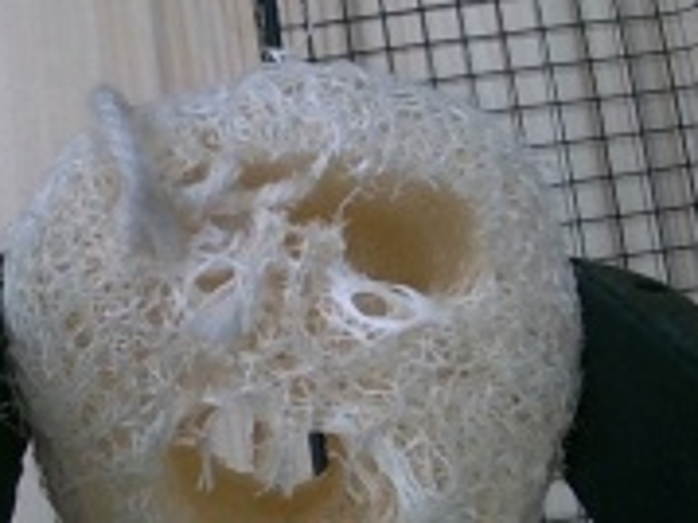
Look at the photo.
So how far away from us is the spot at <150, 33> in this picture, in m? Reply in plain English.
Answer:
Seen from the camera, the spot at <150, 33> lies at a depth of 0.278 meters.
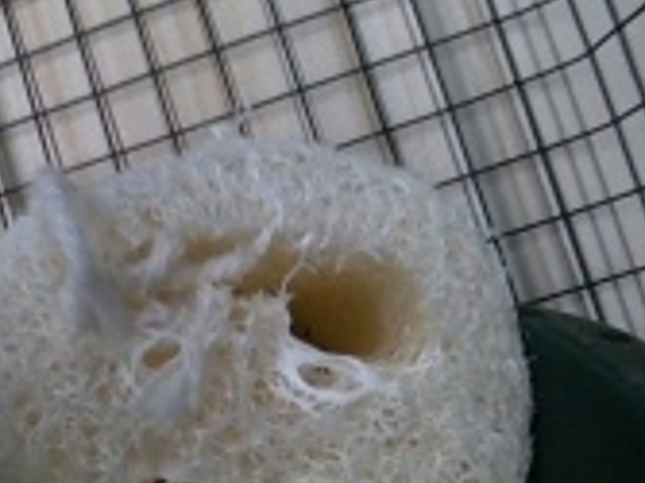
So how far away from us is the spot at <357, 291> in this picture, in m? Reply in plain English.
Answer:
Seen from the camera, the spot at <357, 291> lies at a depth of 0.087 meters.
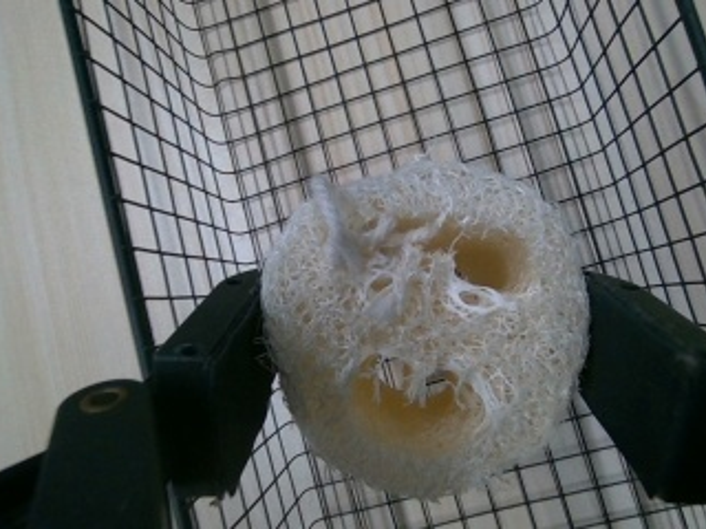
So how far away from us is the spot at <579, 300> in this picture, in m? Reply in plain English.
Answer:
Seen from the camera, the spot at <579, 300> lies at a depth of 0.081 meters.
